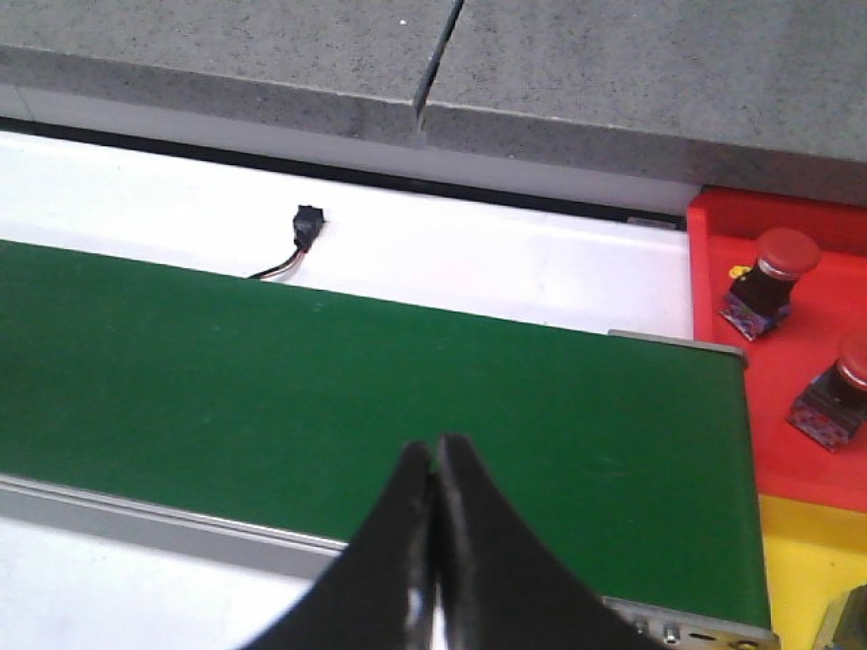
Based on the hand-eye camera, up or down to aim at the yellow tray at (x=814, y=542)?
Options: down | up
down
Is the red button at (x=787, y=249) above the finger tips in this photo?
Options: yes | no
yes
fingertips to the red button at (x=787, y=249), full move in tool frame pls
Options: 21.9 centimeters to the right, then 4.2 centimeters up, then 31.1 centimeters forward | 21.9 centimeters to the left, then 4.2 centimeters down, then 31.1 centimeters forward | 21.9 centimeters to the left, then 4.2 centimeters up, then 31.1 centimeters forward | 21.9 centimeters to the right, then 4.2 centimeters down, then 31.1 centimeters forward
21.9 centimeters to the right, then 4.2 centimeters down, then 31.1 centimeters forward
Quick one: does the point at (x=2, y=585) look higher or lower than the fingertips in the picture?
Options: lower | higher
lower
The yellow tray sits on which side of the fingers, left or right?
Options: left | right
right
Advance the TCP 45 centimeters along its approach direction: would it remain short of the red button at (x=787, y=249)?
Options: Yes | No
No
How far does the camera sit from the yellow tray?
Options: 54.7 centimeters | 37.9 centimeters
37.9 centimeters
